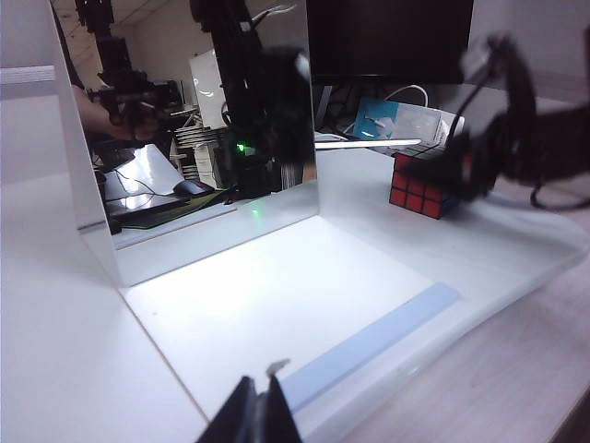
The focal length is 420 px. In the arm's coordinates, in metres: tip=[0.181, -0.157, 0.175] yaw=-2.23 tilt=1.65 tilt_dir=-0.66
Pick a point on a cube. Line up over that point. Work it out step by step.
Cube: pixel (419, 189)
Where the gripper would land: below the image
Offset right in the image ~ 0.125 m
Offset up in the image ~ 0.327 m
Image right, in the arm's axes = (cos(yaw), sin(yaw)) = (cos(-2.23), sin(-2.23)) = (-0.612, -0.790)
Image up, in the arm's axes = (-sin(yaw), cos(yaw)) = (0.790, -0.612)
Move = offset right * image right + offset up * image up = 0.125 * (-0.612, -0.790) + 0.327 * (0.790, -0.612) = (0.182, -0.299) m
New position = tip + move = (0.181, -0.157) + (0.182, -0.299) = (0.363, -0.456) m
Distance to move = sqrt(0.182**2 + (-0.299)**2) = 0.350 m
Lined up before the move (within 0.02 m)? 0.350 >= 0.02, so no
